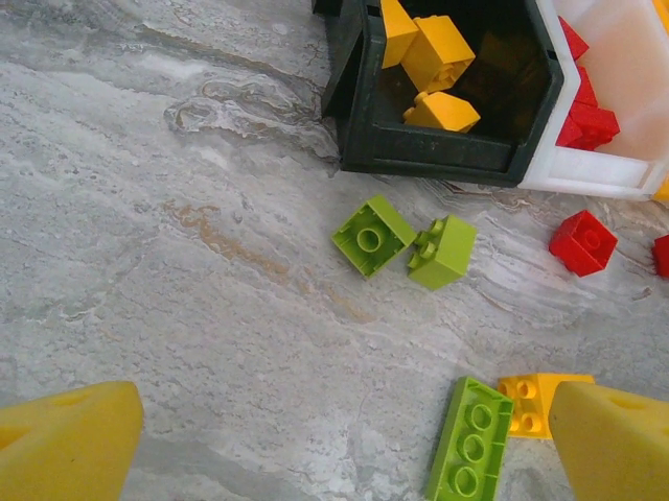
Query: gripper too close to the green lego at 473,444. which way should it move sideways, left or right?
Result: left
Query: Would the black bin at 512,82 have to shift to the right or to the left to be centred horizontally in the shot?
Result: left
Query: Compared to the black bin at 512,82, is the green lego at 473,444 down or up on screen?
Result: down
